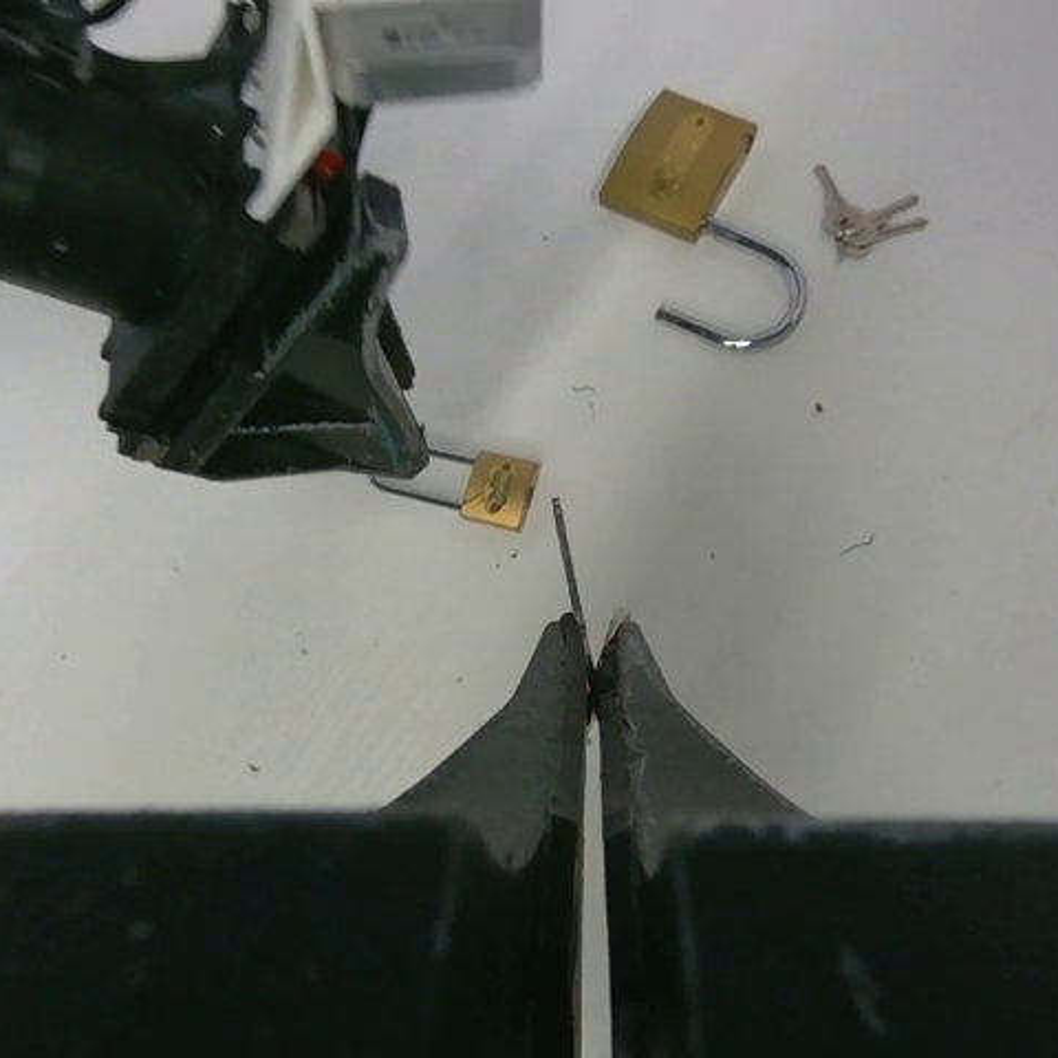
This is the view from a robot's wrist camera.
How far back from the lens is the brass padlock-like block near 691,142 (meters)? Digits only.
0.444
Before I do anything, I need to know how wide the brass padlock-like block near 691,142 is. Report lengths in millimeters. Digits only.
54
